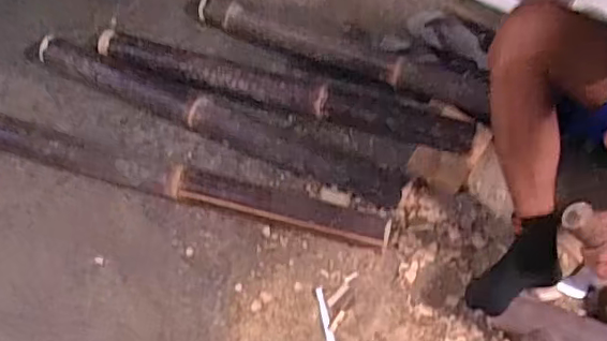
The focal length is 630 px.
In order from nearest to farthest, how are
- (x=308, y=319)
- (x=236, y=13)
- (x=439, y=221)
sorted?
(x=308, y=319) → (x=439, y=221) → (x=236, y=13)

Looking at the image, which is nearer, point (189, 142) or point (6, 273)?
point (6, 273)

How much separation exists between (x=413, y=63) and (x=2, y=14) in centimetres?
90.5

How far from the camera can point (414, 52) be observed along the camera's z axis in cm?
132.5

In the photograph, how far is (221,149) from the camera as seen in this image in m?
1.257

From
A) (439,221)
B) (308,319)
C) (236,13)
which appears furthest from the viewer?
(236,13)

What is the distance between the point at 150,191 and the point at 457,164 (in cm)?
57.7

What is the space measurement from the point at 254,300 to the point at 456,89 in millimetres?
588

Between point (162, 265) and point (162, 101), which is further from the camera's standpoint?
point (162, 101)

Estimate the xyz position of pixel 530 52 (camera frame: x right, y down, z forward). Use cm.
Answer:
(35.0, -18.3, 97.1)

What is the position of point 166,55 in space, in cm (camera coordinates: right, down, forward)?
(-27.7, -23.3, 127.3)

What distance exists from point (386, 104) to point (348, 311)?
1.319 ft

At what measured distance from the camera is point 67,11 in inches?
55.20

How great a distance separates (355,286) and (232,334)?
0.229 meters

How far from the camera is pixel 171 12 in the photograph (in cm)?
141.1

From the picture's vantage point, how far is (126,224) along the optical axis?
1151 mm

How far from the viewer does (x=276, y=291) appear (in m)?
1.101

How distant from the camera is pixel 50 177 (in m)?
1.174

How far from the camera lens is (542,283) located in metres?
1.072

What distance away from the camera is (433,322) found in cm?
108.6

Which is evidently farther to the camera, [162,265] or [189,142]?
[189,142]

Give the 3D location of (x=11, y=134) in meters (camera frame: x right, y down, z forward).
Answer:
(-0.550, -0.068, 1.184)

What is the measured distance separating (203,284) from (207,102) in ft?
1.141
